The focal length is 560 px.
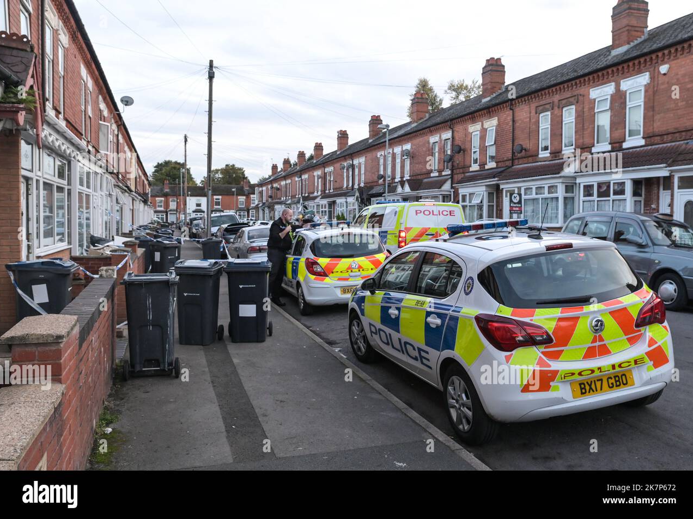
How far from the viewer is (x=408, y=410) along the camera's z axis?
17.0ft

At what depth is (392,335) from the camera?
589cm

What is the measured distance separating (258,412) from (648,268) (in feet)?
28.1

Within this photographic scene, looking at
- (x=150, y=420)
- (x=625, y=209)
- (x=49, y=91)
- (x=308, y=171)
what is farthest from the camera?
(x=308, y=171)

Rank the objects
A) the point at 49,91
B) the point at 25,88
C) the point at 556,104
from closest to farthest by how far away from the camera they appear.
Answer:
the point at 25,88 < the point at 49,91 < the point at 556,104

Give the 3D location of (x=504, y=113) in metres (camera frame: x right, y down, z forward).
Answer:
(7.58, -7.00, 26.87)

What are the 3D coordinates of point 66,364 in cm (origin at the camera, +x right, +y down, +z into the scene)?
(-165, 62, 331)

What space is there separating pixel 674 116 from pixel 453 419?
58.1 feet

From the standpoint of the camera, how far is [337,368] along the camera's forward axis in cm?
675

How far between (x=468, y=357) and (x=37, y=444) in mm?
2949

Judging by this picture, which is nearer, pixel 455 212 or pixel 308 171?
pixel 455 212

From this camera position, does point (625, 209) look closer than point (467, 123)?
Yes

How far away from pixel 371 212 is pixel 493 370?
12940 mm

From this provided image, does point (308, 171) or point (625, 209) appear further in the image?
point (308, 171)

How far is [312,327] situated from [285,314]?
3.60ft

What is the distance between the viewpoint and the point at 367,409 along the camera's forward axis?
17.3 ft

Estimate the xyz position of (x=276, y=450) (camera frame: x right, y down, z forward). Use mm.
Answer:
(-542, 1482, 4354)

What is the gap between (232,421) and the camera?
16.3ft

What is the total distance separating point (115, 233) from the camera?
868 inches

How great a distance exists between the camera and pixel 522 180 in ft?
79.6

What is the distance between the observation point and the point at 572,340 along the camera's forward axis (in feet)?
13.5

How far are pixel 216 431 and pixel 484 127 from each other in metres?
26.5

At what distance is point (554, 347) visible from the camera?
409cm
